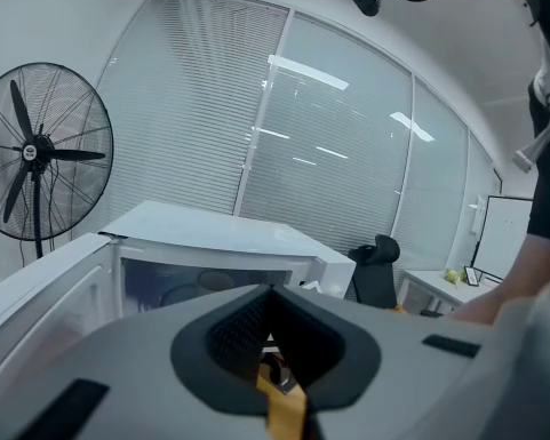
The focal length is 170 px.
Query: Find the distance between the spot at [414, 224] and the spot at [292, 191]. (in cm) A rough figure will do. Number only.
Result: 107
Query: Is the spot at [252, 164] more remote from the camera than the spot at [414, 224]? Answer yes or no.
Result: No
Query: Is the spot at [232, 200] further back in the scene than the spot at [395, 236]? Answer yes or no.
Result: No
Query: Measure the straight-line distance from the spot at [395, 236] to the spot at [165, 142]. (in cm) A rough figure will do. Number only.
Result: 161
Query: From where the camera sits, does the spot at [403, 244] lie nearer than the spot at [292, 191]? Answer yes or no.
Result: No
Query: Between the spot at [232, 200] and the spot at [403, 244], what's the distance in cm? A rough figure will do. Number only.
Result: 130
